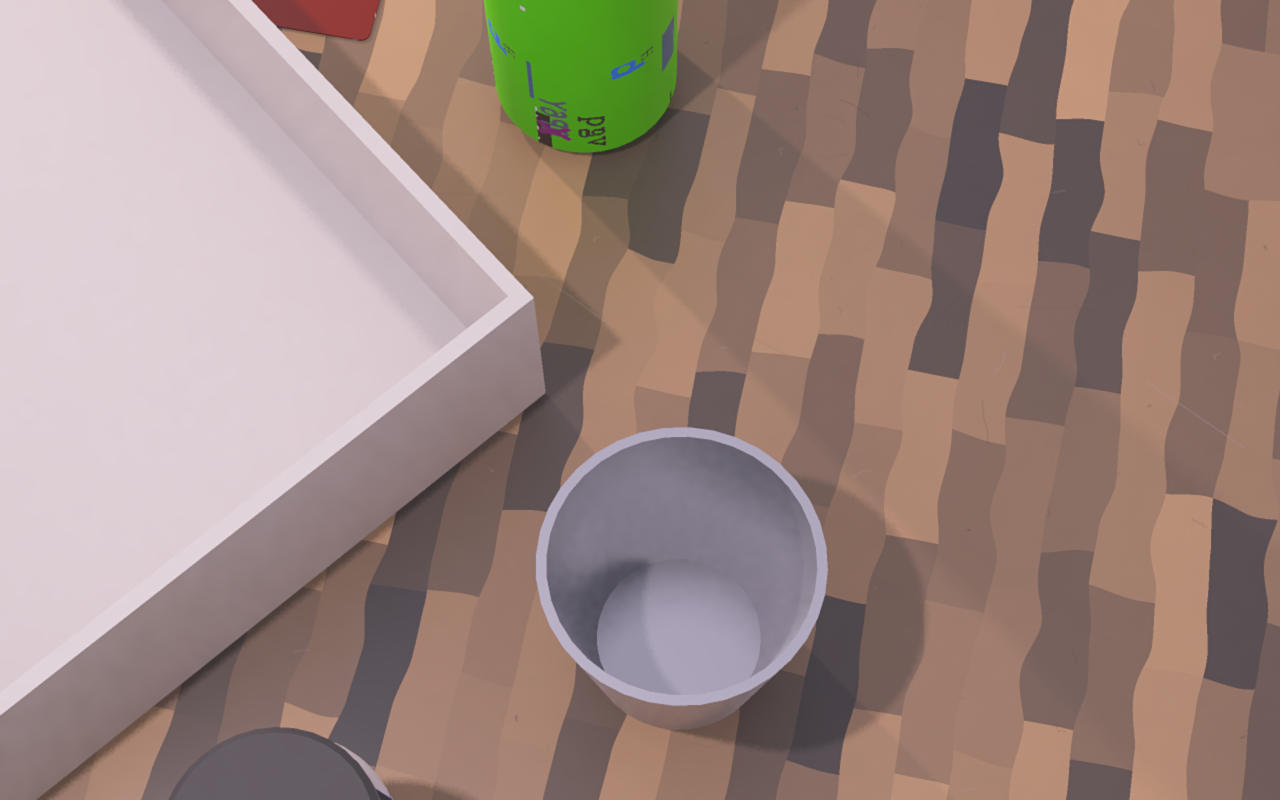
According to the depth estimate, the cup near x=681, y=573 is 67.3 cm from the camera.
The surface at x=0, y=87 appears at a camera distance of 74.6 cm.
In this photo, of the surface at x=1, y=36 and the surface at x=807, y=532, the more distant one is the surface at x=1, y=36.
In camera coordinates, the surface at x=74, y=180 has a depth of 73.1 cm.
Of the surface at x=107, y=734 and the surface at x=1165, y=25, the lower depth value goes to the surface at x=107, y=734.
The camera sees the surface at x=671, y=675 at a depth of 66.0 cm.
